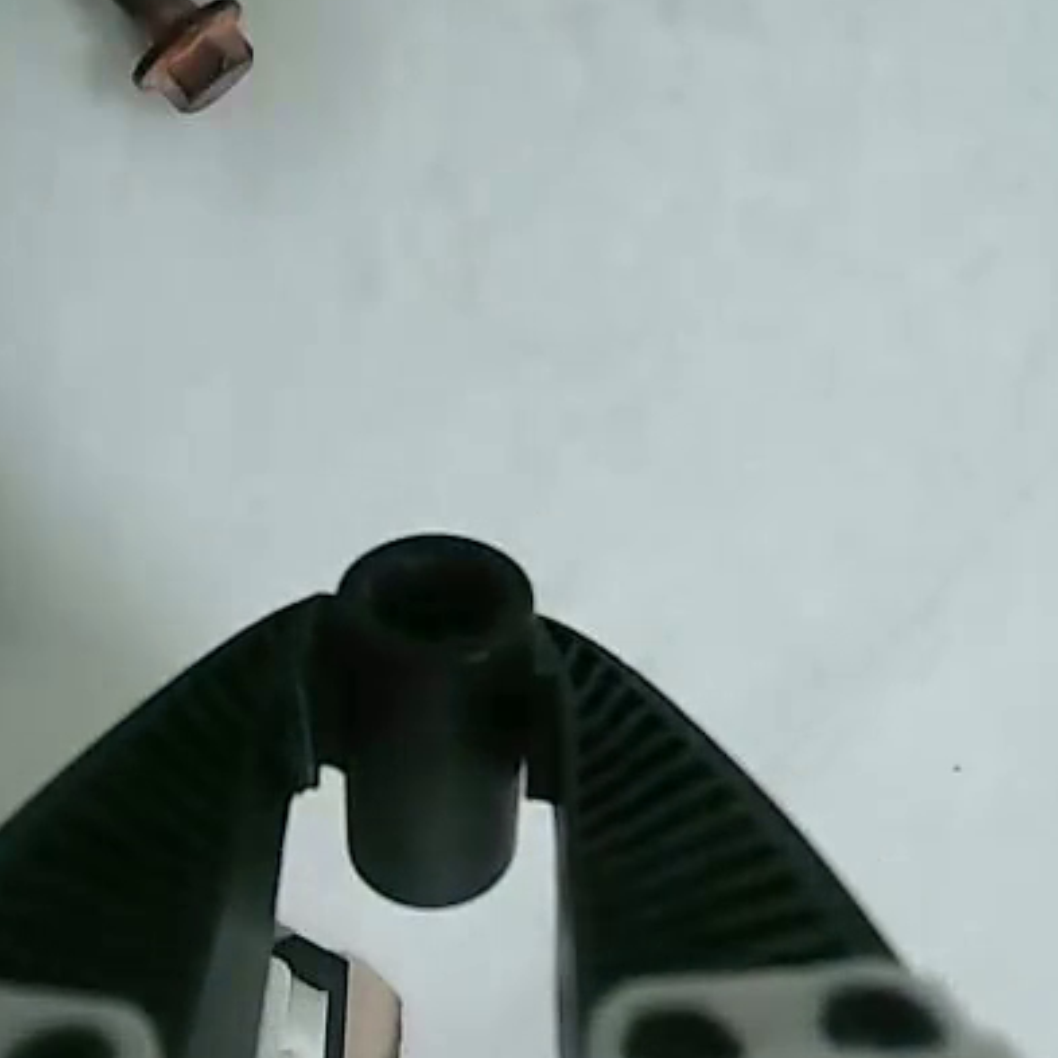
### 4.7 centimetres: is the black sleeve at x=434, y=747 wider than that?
nope

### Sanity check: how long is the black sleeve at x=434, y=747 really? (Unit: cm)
4.3 centimetres

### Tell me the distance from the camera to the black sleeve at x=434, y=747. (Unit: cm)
12.3 centimetres

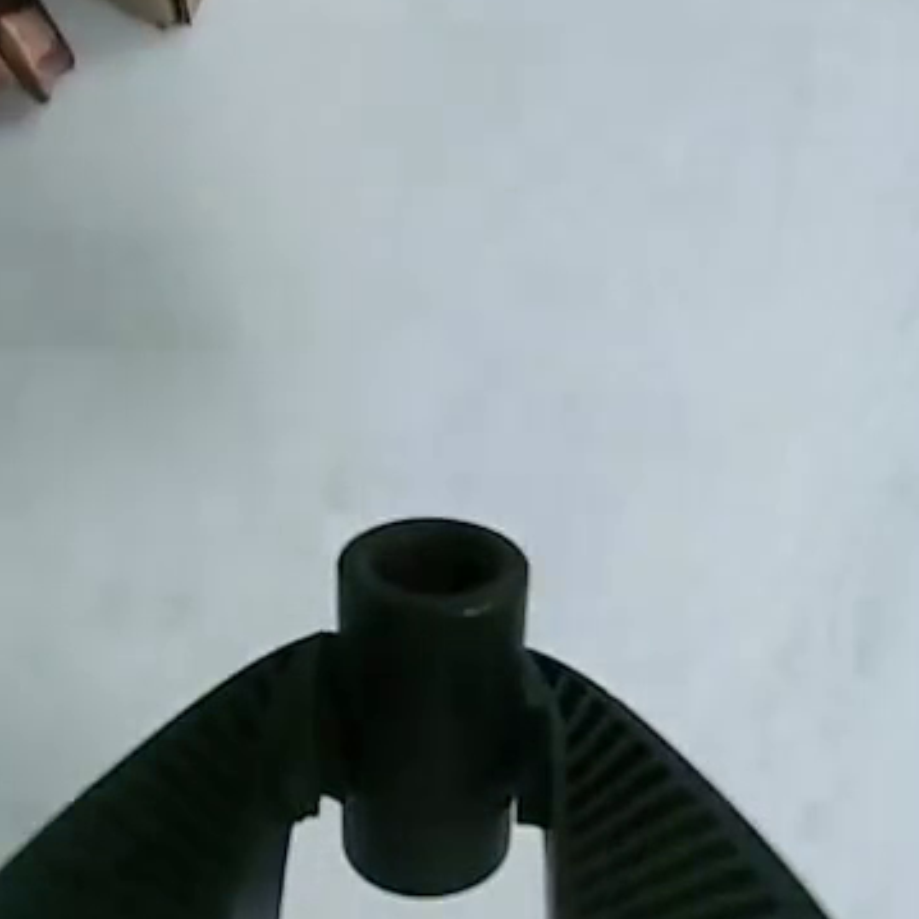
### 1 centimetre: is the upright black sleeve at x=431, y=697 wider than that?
yep

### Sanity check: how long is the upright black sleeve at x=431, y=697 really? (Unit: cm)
4.3 centimetres

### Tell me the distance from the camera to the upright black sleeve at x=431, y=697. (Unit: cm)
11.8 centimetres

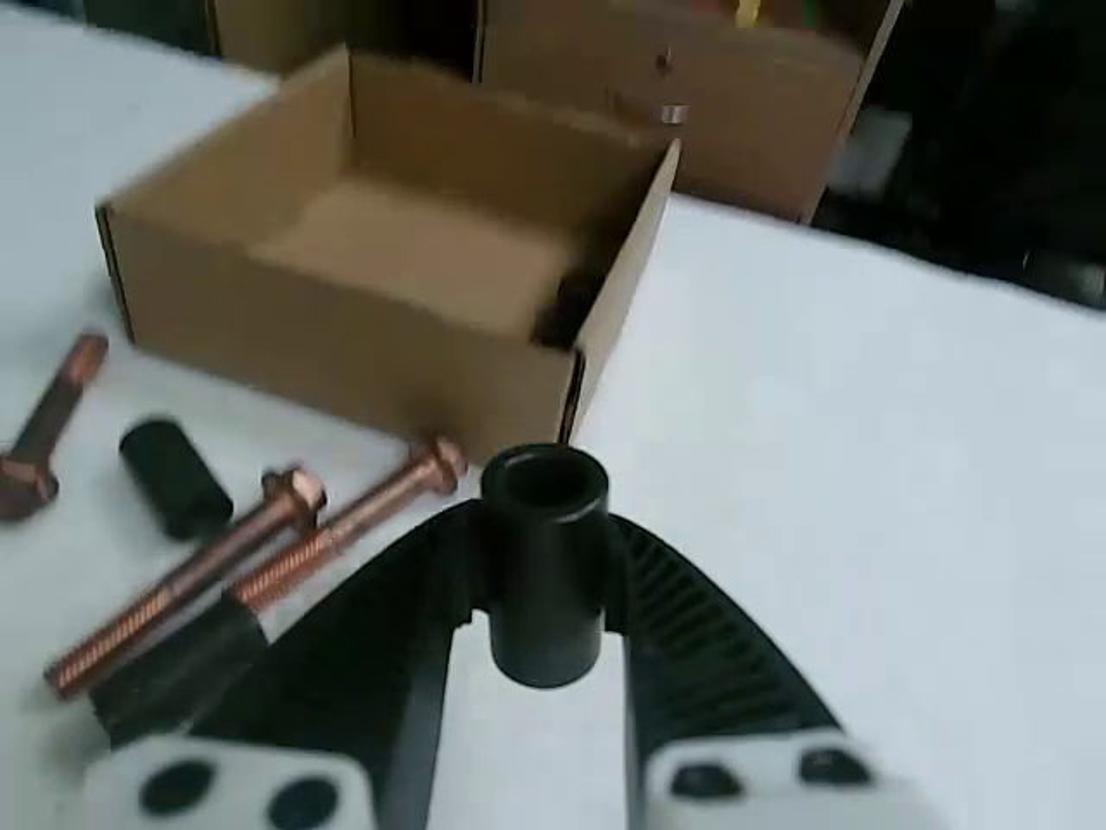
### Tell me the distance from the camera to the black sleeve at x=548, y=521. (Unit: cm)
11.3 centimetres

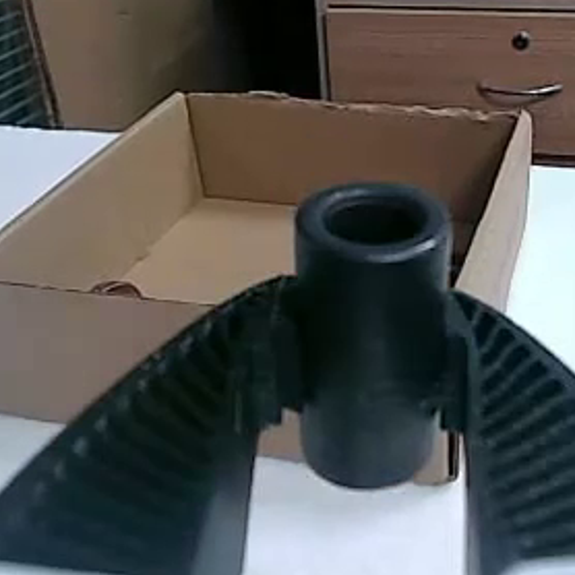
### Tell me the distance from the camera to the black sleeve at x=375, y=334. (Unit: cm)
11.3 centimetres

